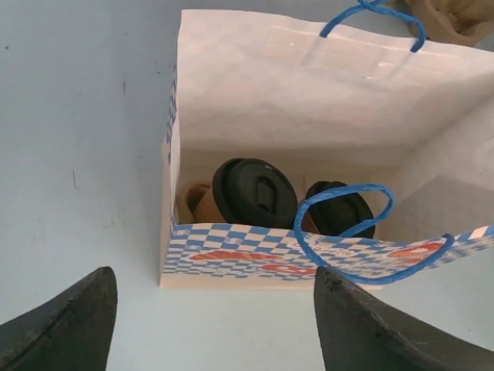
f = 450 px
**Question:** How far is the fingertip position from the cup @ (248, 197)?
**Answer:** 0.242m.

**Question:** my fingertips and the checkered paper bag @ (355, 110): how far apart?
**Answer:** 0.333m.

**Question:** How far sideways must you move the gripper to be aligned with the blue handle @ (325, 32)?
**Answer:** Right 0.081m.

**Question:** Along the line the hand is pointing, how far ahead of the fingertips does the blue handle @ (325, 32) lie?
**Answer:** 0.235m.

